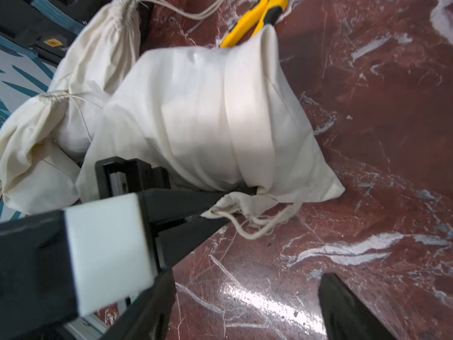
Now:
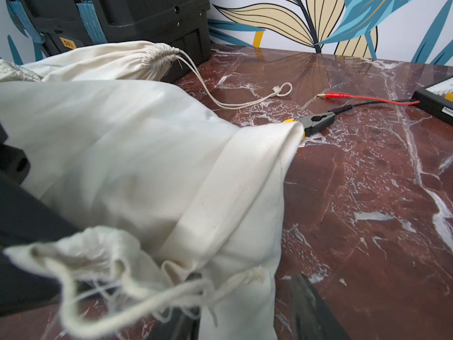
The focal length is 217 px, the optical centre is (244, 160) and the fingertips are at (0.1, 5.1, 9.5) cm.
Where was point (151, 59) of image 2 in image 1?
[121, 20]
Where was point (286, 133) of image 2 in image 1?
[259, 47]
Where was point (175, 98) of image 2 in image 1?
[160, 67]
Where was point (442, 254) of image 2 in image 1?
[438, 48]
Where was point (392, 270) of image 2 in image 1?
[389, 87]
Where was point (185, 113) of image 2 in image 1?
[175, 73]
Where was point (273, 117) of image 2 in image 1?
out of view
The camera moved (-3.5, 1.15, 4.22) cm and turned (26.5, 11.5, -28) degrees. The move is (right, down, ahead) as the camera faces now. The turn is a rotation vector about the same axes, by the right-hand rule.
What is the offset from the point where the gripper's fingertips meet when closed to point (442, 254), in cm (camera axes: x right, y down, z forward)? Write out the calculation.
Same point in image 1: (438, 48)
Lens distortion: small
Without the rotation = (438, 48) rotated by (-26.5, -11.5, 28) degrees = (370, 236)
Disparity in x = 370 - 442 = -72 px
Pixels from centre = 370 - 244 = 126 px
Depth = (focal length * move right - pixels from centre * move ahead) / disparity = (217 * (-3.5) - 126 * 4.22) / (-72) = (-759.5 - 531.72) / (-72) = -1291.22 / (-72) = 17.9 cm
Right of the camera ~ 16.4 cm
Down from the camera ~ 7.3 cm
From the fingertips = (right, down, depth) - fingertips = (16.4, 7.3, 17.9) - (0.1, 5.1, 9.5) = (16.3, 2.2, 8.4) cm
Would closing now pinch that exact spot? no
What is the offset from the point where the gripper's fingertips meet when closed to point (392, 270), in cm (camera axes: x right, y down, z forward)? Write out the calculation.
Same point in image 1: (389, 87)
Lens distortion: small
Without the rotation = (389, 87) rotated by (-26.5, -11.5, 28) degrees = (328, 249)
Disparity in x = 328 - 392 = -64 px
Pixels from centre = 328 - 244 = 84 px
Depth = (focal length * move right - pixels from centre * move ahead) / disparity = (217 * (-3.5) - 84 * 4.22) / (-64) = (-759.5 - 354.48) / (-64) = -1113.98 / (-64) = 17.4 cm
Right of the camera ~ 11.9 cm
Down from the camera ~ 8.2 cm
From the fingertips = (right, down, depth) - fingertips = (11.9, 8.2, 17.4) - (0.1, 5.1, 9.5) = (11.8, 3.1, 7.9) cm
Would closing now pinch that exact spot? no
